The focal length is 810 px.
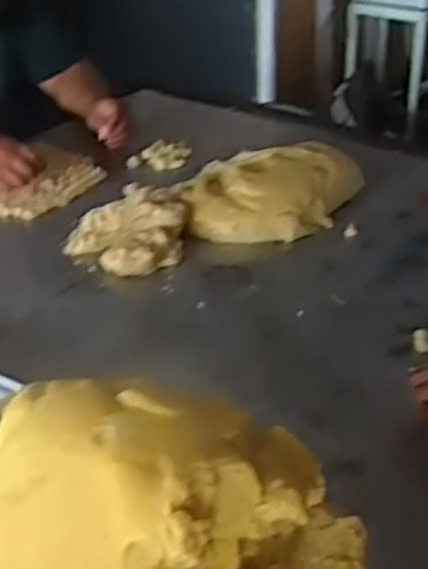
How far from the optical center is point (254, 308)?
1032 mm

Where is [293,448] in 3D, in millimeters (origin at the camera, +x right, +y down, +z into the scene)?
(61, 126, 625)

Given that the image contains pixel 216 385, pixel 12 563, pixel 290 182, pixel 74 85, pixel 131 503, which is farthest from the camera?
pixel 74 85

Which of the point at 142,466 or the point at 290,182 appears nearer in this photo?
the point at 142,466

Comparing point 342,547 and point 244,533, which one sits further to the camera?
point 342,547

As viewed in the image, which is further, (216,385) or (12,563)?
(216,385)

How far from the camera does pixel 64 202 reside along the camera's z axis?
1276mm

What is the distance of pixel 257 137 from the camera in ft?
5.60

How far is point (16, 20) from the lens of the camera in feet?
5.05

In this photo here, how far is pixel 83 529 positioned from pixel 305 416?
0.39 m

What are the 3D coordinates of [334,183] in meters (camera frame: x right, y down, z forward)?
(0.178, -0.150, 1.189)

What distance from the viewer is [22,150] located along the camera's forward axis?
1266 mm

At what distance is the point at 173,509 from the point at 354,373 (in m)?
0.42

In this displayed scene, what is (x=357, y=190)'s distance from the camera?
3.917 feet

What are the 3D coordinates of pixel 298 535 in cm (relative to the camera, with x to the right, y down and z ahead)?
(6.3, 18.7, 61.0)

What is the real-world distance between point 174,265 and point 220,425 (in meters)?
0.55

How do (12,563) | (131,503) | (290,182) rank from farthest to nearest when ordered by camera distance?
(290,182)
(12,563)
(131,503)

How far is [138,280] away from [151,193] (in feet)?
0.48

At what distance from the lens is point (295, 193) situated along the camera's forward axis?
117.5 cm

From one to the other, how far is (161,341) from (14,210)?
42.4 centimetres

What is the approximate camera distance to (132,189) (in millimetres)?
1207

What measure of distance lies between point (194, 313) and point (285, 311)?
115 millimetres

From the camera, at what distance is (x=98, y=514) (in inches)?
21.37
